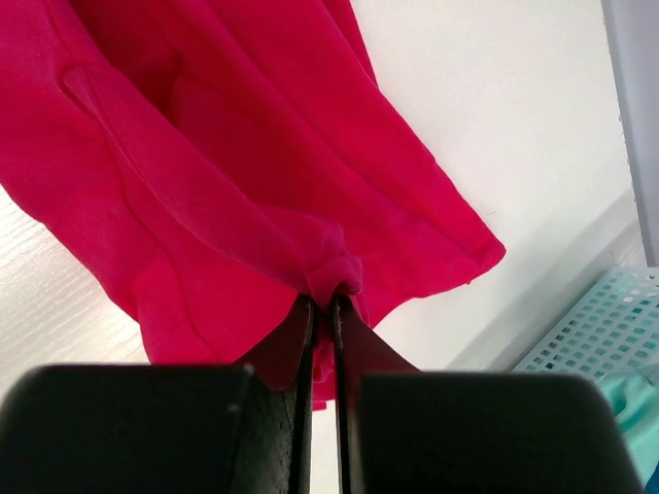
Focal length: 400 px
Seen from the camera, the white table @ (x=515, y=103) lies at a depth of 12.3 in.
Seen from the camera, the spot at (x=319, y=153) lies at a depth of 9.5 in.
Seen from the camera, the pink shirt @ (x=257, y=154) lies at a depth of 9.2 in.
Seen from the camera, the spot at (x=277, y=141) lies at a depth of 9.2 in.
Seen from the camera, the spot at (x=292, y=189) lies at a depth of 9.6 in.
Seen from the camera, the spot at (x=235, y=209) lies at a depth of 6.8 in.
